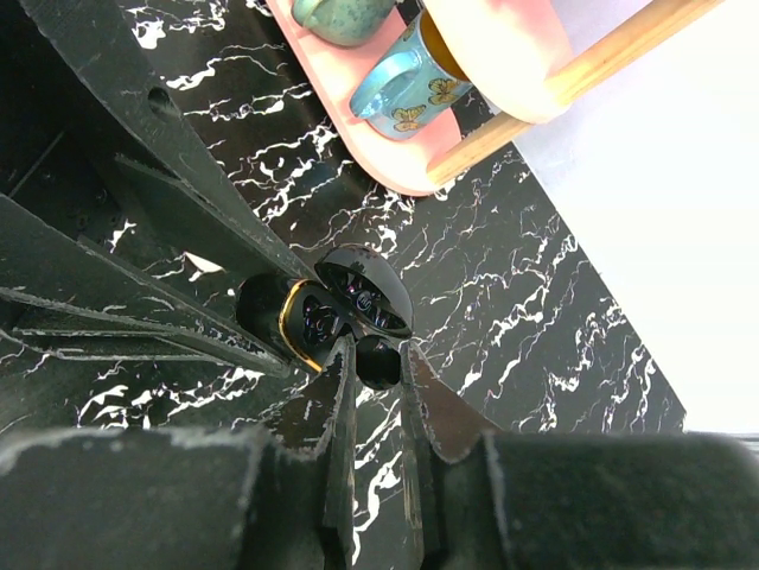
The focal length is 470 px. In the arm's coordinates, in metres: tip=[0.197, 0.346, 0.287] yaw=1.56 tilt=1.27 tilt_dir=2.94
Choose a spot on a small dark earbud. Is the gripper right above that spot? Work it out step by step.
Small dark earbud: pixel (377, 361)
Where the gripper would land: (378, 350)
Offset right in the image ≈ -0.005 m
Offset up in the image ≈ -0.005 m
Image right, in the arm's axes = (cos(yaw), sin(yaw)) = (cos(1.56), sin(1.56)) = (0.011, 1.000)
Image up, in the arm's axes = (-sin(yaw), cos(yaw)) = (-1.000, 0.011)
Move = offset right × image right + offset up × image up = -0.005 × (0.011, 1.000) + (-0.005) × (-1.000, 0.011) = (0.005, -0.005) m
Goal = tip + move = (0.197, 0.346) + (0.005, -0.005) = (0.202, 0.341) m
Length of the move = √(0.005² + (-0.005)²) = 0.007 m
Lined up (within 0.02 m)? 0.007 < 0.02, so yes
